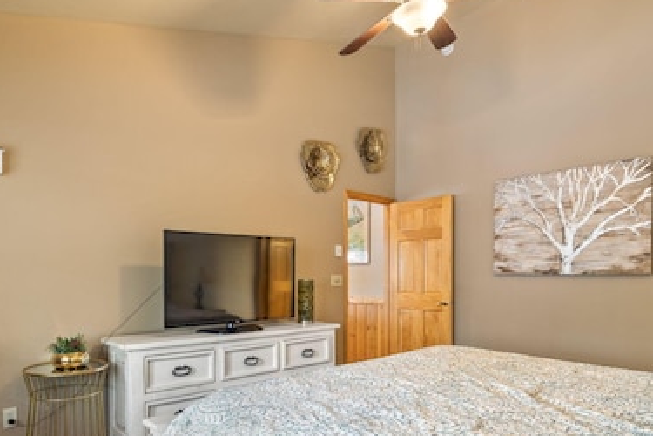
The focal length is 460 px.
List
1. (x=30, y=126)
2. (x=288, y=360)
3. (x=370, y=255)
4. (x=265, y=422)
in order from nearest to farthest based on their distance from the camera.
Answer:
(x=265, y=422) → (x=30, y=126) → (x=288, y=360) → (x=370, y=255)

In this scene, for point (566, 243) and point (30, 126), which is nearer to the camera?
point (30, 126)

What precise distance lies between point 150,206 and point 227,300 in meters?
0.84

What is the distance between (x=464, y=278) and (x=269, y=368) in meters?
2.00

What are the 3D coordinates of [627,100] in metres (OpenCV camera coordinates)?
(2.06, -0.78, 3.43)

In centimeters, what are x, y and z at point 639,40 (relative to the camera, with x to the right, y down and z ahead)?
(210, -116, 341)

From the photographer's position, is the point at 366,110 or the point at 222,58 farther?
the point at 366,110

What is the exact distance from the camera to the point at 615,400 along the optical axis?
160cm

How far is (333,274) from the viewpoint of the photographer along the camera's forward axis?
4196 millimetres

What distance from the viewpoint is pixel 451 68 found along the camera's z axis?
4.43 m

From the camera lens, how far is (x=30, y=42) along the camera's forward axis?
9.14 ft

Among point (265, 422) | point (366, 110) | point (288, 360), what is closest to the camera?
point (265, 422)

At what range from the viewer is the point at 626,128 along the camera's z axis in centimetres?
342

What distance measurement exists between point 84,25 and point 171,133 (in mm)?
817

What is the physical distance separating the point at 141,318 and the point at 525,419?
2.50 metres

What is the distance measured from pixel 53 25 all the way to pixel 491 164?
3.39 m

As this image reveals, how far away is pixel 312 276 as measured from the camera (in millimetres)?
4038

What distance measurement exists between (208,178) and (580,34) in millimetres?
2949

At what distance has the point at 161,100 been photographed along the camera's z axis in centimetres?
329

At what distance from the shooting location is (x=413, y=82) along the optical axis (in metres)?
4.76

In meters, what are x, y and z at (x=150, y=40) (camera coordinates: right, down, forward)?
(-1.24, -1.20, 3.29)

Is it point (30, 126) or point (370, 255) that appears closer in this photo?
point (30, 126)

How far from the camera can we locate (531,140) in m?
3.85
